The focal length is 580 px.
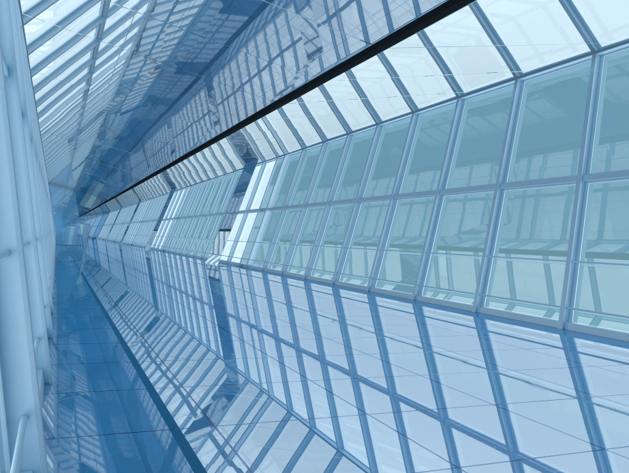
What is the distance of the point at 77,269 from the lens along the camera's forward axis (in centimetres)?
1762

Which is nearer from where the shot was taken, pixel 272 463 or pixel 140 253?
pixel 272 463

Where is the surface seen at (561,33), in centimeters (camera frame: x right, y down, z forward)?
(358, -280, 783)

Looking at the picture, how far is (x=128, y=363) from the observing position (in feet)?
18.0

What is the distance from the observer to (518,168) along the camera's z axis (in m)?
47.1

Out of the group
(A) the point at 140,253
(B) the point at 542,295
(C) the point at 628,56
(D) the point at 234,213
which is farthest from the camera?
(C) the point at 628,56

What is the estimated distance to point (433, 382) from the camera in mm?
5295

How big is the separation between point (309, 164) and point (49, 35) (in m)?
32.2

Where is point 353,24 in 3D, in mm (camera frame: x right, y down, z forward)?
(481, -2538, 6770)

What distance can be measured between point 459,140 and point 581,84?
15.1 meters

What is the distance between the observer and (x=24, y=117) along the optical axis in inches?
248

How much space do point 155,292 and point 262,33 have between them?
6084mm

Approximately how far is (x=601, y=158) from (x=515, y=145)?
8898 millimetres

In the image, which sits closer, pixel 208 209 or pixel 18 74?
pixel 18 74

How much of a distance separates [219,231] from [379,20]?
19959mm

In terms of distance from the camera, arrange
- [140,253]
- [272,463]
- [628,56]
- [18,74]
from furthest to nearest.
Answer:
[628,56] > [140,253] > [18,74] > [272,463]

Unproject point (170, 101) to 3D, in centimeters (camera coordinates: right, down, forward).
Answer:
(-323, -290, 1266)

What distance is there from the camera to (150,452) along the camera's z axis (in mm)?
3402

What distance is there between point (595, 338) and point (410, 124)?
8.07 m

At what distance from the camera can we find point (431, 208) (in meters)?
42.0

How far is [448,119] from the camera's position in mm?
44920

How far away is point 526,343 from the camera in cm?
763

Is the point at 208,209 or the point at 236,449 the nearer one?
the point at 236,449
